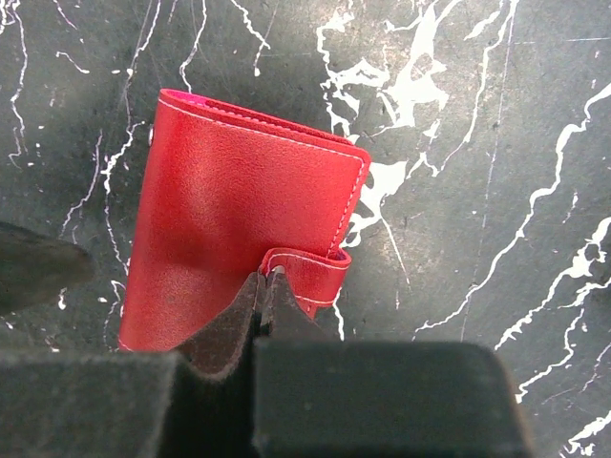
Q: Okay, the surface at (x=429, y=51) versus the surface at (x=200, y=437): which one's closer to the camera?
1: the surface at (x=429, y=51) 2: the surface at (x=200, y=437)
A: 2: the surface at (x=200, y=437)
Q: What's the depth to the surface at (x=521, y=141)?
1: 153 mm 2: 609 mm 3: 77 mm 4: 306 mm
A: 1: 153 mm
Q: Estimate the camera's range to the surface at (x=31, y=115).
1: 83 mm 2: 158 mm
A: 2: 158 mm
Q: What's the depth to the surface at (x=8, y=182)?
1: 168 mm 2: 91 mm
A: 1: 168 mm
Q: Give me the range from the camera to the surface at (x=136, y=86).
1: 47 mm 2: 26 mm 3: 85 mm 4: 153 mm
A: 4: 153 mm
